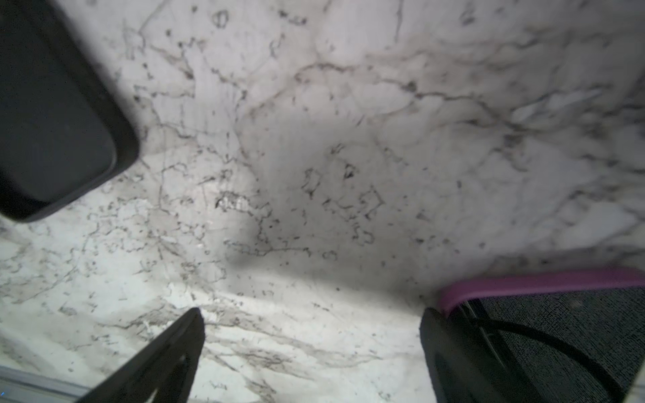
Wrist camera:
Fingertips: closer than 0.04 meters to the phone at [541, 279]? (Y/N)

N

